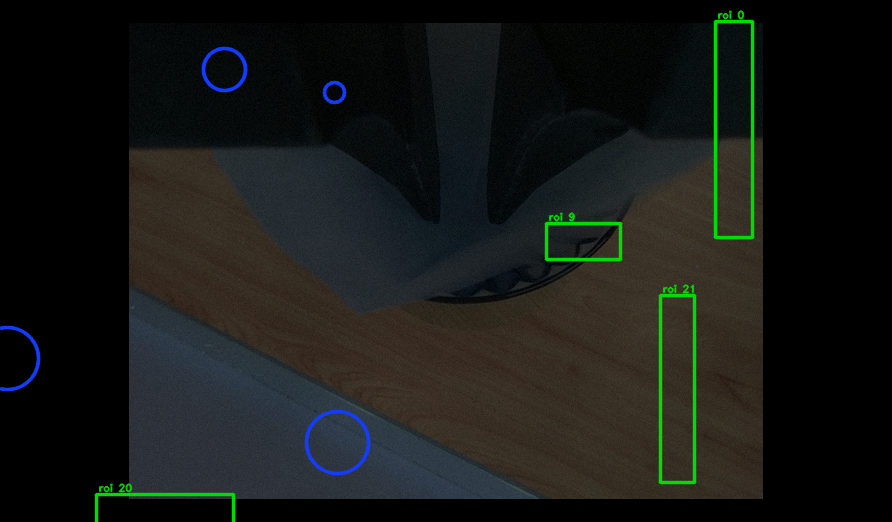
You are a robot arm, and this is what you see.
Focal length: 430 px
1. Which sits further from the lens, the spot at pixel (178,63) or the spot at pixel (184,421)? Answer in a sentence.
That's the spot at pixel (184,421).
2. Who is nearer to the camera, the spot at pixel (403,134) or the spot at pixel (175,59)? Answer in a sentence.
That's the spot at pixel (175,59).
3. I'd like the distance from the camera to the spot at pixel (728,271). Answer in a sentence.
It's roughly 284mm from the lens.
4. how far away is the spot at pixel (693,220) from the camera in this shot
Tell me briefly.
Around 287mm.
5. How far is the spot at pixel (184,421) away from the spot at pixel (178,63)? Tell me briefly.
Best guess: 330mm.
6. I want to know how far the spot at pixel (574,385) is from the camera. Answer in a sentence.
It's about 308mm away.
